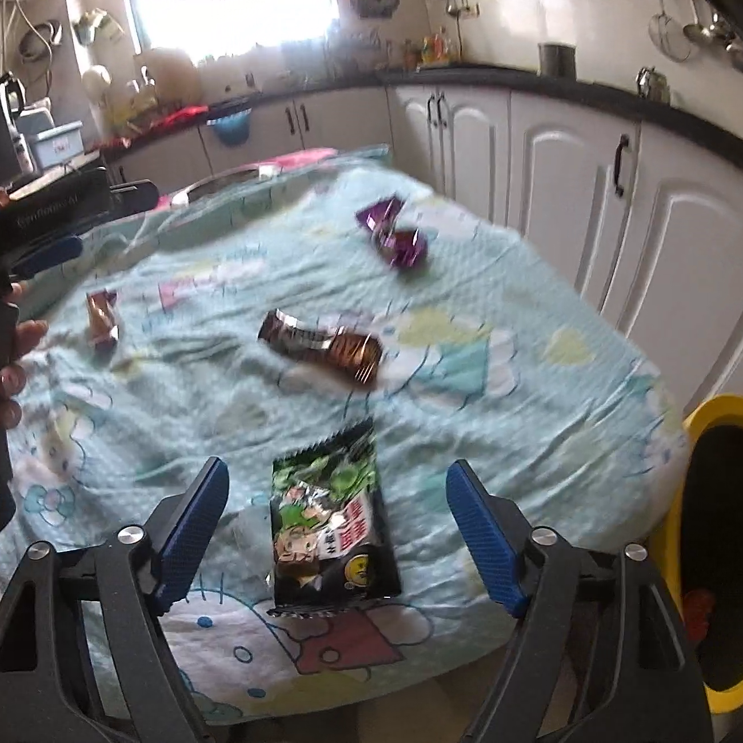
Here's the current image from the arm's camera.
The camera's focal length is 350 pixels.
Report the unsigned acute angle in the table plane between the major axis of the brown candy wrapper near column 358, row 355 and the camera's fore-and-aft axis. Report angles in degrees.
62°

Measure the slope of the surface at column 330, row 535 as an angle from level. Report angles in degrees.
12°

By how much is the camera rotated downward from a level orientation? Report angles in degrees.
48°

